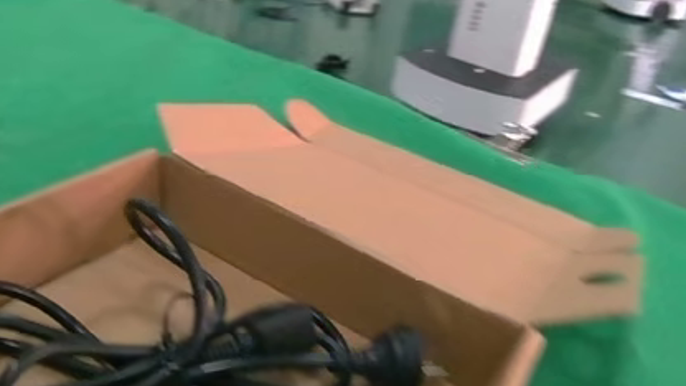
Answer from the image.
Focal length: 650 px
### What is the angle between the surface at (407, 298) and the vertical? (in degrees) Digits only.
7

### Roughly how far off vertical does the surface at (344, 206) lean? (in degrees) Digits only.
75

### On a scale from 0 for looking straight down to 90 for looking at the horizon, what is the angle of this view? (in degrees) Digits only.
60

